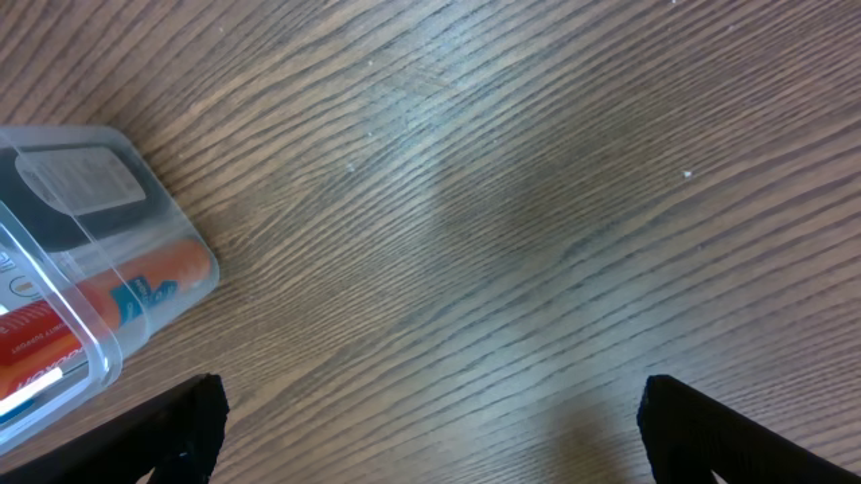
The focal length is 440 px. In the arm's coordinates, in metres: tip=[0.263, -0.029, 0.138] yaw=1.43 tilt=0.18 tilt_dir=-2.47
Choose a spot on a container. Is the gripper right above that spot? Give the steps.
Container: at (109, 264)
Going straight down, the gripper lands at: (464, 222)
Offset right in the picture ~ -0.154 m
Offset up in the picture ~ -0.007 m
Picture right, in the arm's axes = (cos(yaw), sin(yaw)) = (cos(1.43), sin(1.43)) = (0.140, 0.990)
Picture up, in the arm's axes = (-sin(yaw), cos(yaw)) = (-0.990, 0.140)
Move = offset right * picture right + offset up * picture up = -0.154 * (0.140, 0.990) + (-0.007) * (-0.990, 0.140) = (-0.015, -0.153) m
Target = tip + move = (0.263, -0.029) + (-0.015, -0.153) = (0.248, -0.182) m
Length of the move = sqrt((-0.015)**2 + (-0.153)**2) = 0.154 m
Lined up (within 0.02 m)? 0.154 >= 0.02, so no
